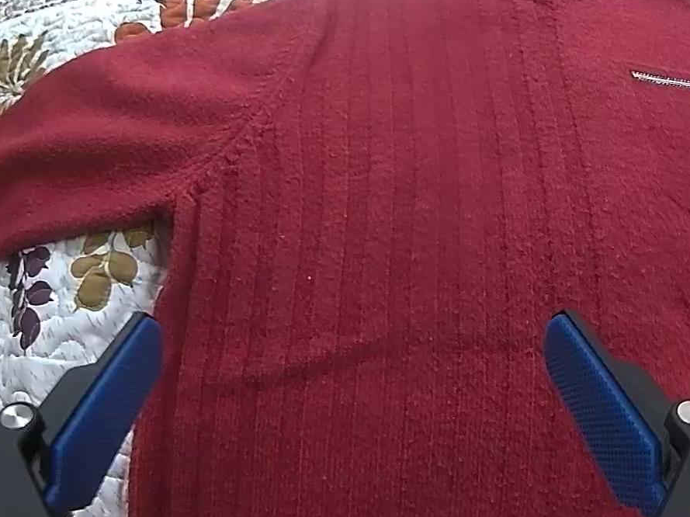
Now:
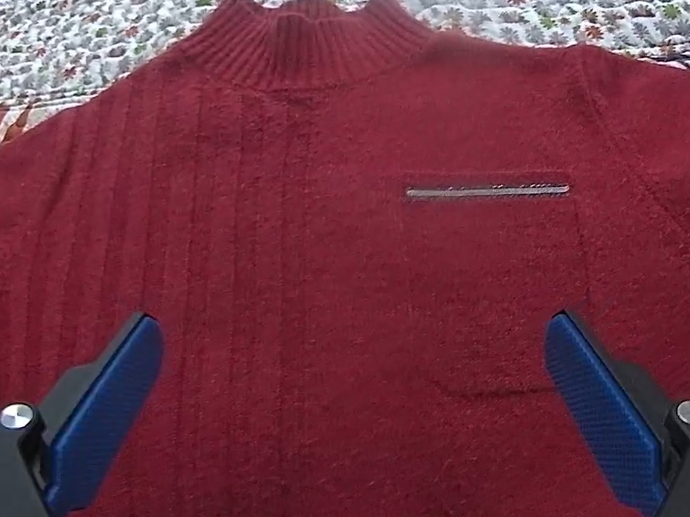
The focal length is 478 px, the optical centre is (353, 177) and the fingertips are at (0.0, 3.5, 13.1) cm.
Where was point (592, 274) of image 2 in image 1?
out of view
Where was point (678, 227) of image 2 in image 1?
out of view
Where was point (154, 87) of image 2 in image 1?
out of view
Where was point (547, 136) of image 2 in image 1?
out of view
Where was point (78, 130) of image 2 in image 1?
[334, 1]
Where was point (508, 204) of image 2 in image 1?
out of view
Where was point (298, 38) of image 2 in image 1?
out of view
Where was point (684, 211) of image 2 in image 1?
out of view
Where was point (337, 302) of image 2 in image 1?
[602, 138]
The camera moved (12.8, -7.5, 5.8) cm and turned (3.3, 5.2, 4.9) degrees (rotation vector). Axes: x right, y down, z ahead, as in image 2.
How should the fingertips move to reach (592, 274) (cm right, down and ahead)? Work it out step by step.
Match in image 1: out of view, so can't triangulate
Estimated depth ≈ 20.4 cm
Right of the camera ≈ 11.4 cm
Down from the camera ≈ 4.6 cm
Offset = (right, down, depth) - fingertips = (11.4, 4.6, 20.4) - (0.0, 3.5, 13.1) = (11.4, 1.1, 7.3) cm
Would closing now pinch that exact spot? no
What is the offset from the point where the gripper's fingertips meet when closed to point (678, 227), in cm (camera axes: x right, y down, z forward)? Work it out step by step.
Match in image 1: out of view, so can't triangulate
Estimated depth ≈ 20.3 cm
Right of the camera ≈ 16.7 cm
Down from the camera ≈ 2.6 cm
Offset = (right, down, depth) - fingertips = (16.7, 2.6, 20.3) - (0.0, 3.5, 13.1) = (16.7, -0.9, 7.2) cm
Would closing now pinch that exact spot? no
